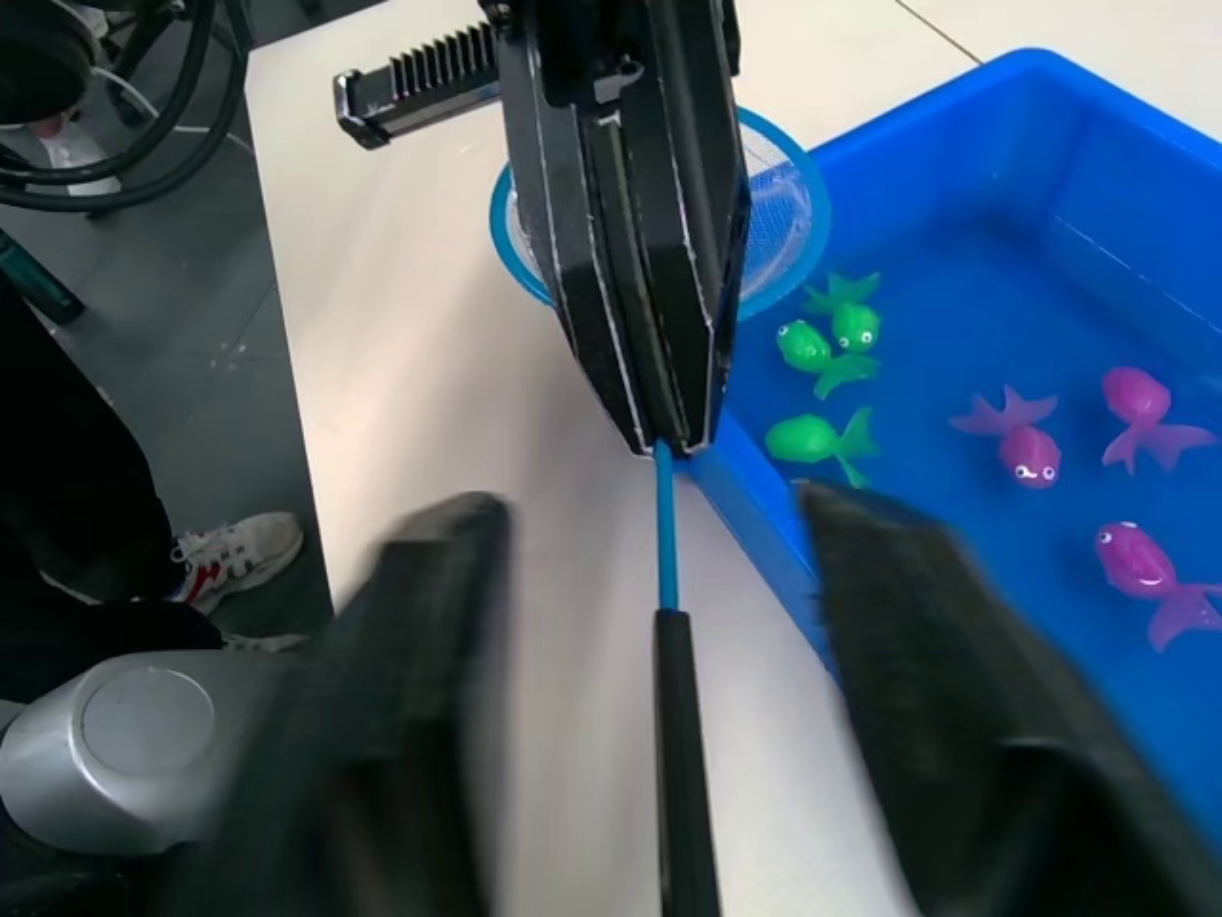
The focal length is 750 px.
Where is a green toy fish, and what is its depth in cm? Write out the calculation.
Location: (804, 348)
Opposite edges: (777, 341), (851, 381)
Span in the image = sqrt((851 - 777)**2 + (381 - 341)**2) = 84 px
True span ~ 3.1 cm
Distance from the camera = focal length * true span / span in the image = 750 * 3.1 / 84 = 27.7 cm
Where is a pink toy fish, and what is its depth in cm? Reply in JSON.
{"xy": [1028, 453], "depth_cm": 24.5}
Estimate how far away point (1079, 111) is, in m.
0.258
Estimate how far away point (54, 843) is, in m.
0.315
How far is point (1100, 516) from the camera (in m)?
0.235
